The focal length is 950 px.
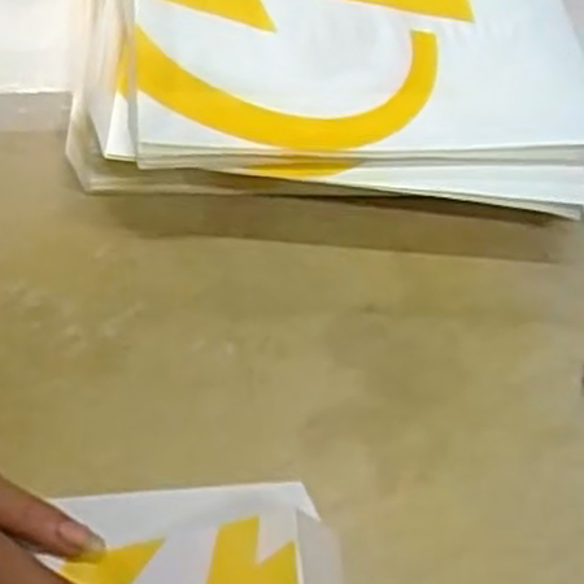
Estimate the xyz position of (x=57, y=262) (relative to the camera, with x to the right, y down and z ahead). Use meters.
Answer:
(-0.088, -0.011, 0.354)

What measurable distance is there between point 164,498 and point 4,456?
2.18 inches

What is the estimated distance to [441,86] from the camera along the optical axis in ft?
1.170

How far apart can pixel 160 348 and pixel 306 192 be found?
85 mm

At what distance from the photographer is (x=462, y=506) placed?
337mm

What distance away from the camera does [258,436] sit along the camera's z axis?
13.28 inches

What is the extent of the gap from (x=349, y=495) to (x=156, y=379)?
0.248 feet

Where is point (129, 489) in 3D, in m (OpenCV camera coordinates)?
(-0.054, 0.065, 0.323)

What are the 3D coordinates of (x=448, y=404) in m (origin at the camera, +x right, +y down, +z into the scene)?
(0.054, 0.038, 0.352)

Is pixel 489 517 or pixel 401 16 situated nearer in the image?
pixel 489 517

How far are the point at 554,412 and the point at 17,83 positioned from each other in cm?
24.9

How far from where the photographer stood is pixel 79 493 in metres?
0.320

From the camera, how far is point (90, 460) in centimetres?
32.5

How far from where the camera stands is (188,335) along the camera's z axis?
348mm

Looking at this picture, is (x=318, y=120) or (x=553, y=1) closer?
(x=318, y=120)

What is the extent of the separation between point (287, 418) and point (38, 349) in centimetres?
9.1

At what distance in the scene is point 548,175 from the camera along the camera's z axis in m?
0.352

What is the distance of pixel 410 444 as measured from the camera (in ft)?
1.128

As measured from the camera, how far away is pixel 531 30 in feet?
1.259

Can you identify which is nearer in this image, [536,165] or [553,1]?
[536,165]

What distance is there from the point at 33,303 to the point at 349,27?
0.533ft
